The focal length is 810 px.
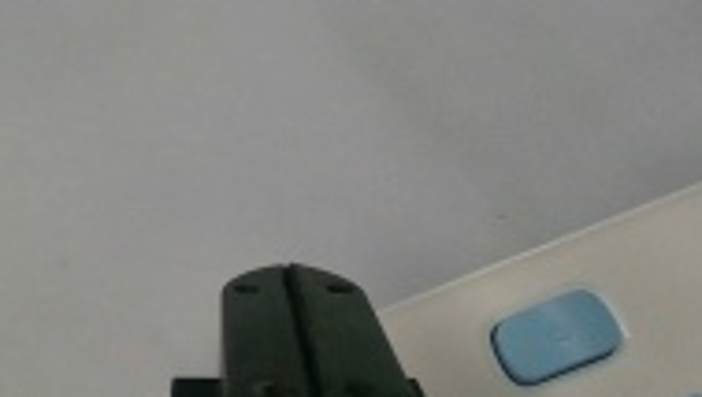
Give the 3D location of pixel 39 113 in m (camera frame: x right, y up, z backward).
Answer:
(-0.079, 0.022, -0.196)

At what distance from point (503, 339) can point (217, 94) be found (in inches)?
3.73

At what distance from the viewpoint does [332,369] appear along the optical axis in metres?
0.08

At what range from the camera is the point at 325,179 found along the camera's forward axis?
18.2 centimetres

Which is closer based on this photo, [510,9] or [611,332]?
[611,332]

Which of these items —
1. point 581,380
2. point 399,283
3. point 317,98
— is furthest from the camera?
point 317,98

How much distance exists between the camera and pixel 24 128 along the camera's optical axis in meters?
0.20

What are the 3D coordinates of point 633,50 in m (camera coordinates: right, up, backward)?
(0.059, 0.031, -0.191)

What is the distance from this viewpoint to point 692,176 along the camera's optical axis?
17.7 centimetres

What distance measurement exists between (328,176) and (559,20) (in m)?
0.06

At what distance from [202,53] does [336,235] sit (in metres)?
0.06

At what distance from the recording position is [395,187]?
7.11 inches

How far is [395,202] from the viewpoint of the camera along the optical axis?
17.9 centimetres

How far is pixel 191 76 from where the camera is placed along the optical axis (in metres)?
0.20

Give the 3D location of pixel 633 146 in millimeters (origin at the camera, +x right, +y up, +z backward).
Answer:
(57, 10, -181)

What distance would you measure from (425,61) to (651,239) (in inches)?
2.83

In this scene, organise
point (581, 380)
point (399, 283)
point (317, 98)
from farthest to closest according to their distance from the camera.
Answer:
point (317, 98) > point (399, 283) > point (581, 380)

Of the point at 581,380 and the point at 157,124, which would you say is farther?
the point at 157,124

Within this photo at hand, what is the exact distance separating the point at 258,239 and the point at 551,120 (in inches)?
2.66

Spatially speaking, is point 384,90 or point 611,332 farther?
point 384,90

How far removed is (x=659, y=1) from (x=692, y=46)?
0.01m

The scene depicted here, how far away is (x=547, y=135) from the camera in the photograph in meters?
0.18

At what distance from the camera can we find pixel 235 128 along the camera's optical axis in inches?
7.49
